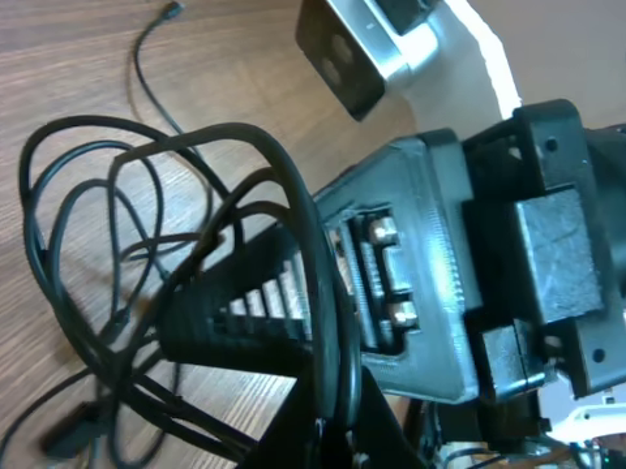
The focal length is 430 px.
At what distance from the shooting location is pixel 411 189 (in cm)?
10.1

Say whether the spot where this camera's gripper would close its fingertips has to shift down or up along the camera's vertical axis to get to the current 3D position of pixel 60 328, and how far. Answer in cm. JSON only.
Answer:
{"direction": "down", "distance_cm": 2.1}

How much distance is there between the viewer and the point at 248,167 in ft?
1.337

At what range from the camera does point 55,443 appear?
0.762 ft

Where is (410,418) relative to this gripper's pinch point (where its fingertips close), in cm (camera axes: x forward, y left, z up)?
(40.7, -11.2, -18.9)

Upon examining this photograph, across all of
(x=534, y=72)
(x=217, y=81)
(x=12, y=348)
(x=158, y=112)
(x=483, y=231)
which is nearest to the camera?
(x=483, y=231)

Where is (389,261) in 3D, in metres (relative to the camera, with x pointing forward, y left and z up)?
(0.105, -0.019, -0.007)

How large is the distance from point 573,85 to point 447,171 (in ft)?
2.511

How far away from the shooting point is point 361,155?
23.23 inches

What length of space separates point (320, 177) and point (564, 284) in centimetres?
41.7

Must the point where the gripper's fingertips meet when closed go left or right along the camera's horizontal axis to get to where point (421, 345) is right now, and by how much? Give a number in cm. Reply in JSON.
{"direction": "right", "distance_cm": 2.2}

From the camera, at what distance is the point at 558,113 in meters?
0.089

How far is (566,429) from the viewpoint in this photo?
1.276 ft

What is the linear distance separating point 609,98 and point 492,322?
0.784 m

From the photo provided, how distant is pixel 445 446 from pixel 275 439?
52.4 cm

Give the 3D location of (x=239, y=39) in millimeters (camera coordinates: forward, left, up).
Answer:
(444, 76, 203)

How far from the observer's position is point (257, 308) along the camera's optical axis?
0.115 meters

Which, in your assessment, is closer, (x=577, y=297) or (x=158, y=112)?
(x=577, y=297)

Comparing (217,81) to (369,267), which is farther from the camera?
(217,81)

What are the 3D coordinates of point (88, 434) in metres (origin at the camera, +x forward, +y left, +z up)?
(0.243, 0.126, -0.112)

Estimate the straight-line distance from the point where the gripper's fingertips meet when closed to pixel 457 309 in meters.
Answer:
0.034

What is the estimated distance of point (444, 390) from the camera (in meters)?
0.100

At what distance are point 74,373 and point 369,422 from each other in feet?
0.793

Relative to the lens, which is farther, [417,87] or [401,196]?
[417,87]

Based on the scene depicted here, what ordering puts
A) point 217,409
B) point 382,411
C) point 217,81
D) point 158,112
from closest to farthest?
1. point 382,411
2. point 217,409
3. point 158,112
4. point 217,81

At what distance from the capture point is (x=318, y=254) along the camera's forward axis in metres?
0.081

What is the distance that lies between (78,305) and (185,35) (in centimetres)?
25.7
